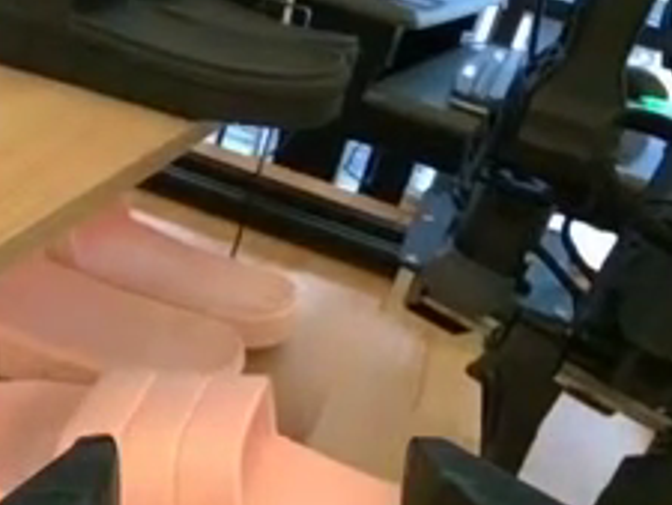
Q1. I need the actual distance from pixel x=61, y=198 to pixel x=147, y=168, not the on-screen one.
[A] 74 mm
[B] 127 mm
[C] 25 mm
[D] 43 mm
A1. [A] 74 mm

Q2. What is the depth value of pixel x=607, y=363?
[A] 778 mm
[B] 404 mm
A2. [B] 404 mm

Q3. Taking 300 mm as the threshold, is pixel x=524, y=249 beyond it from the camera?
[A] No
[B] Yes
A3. [B] Yes

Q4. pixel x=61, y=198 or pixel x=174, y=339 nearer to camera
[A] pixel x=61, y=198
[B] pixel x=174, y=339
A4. [A] pixel x=61, y=198

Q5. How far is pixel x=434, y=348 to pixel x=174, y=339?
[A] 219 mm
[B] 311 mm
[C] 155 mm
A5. [A] 219 mm

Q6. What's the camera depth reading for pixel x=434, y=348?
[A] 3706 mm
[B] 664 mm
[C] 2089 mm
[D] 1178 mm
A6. [B] 664 mm

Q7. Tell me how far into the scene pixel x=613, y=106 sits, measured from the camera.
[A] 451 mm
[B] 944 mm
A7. [A] 451 mm

